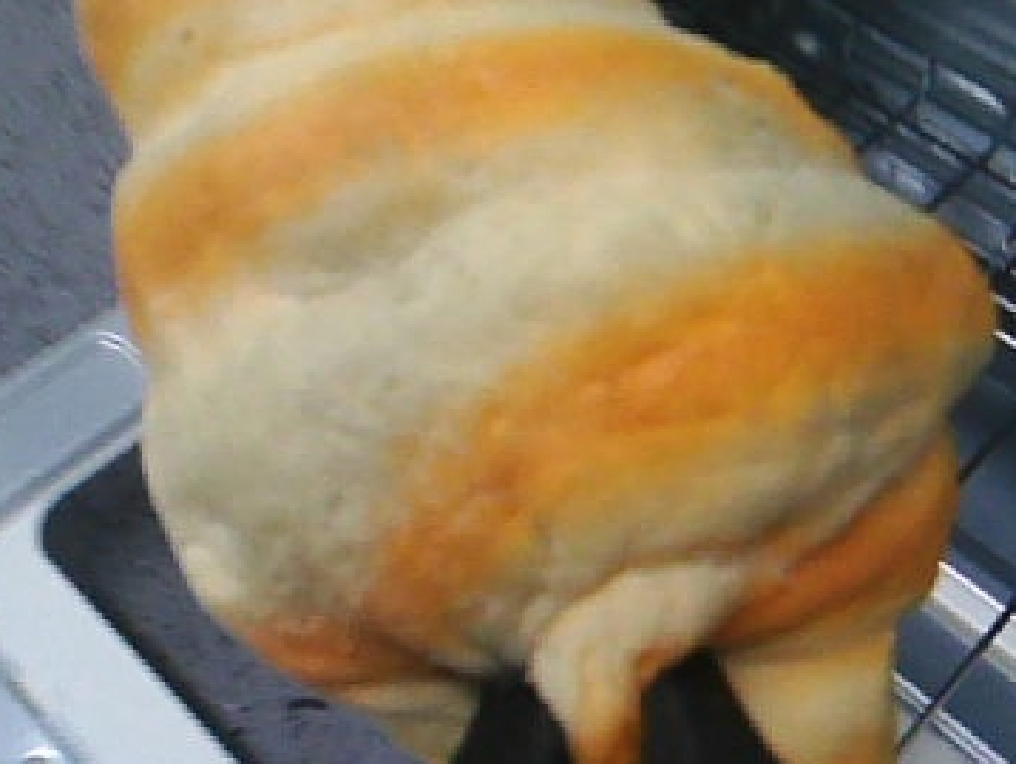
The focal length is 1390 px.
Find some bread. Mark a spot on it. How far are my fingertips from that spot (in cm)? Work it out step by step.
Where the fingertips would meet: pixel (615, 756), depth ≈ 11.7 cm
Bread: pixel (554, 353), depth ≈ 10.7 cm
Ahead = object depth - fingertip depth = 10.7 - 11.7 = -1.0 cm
Right of the fingertips ≈ -0.5 cm
Down from the fingertips ≈ -3.4 cm
Distance = √(ahead² + right² + down²) = √((-1.0)² + (-0.5)² + (-3.4)²) = 3.6 cm
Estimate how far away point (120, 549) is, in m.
0.345
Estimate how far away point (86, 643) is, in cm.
32.7
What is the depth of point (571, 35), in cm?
12.3
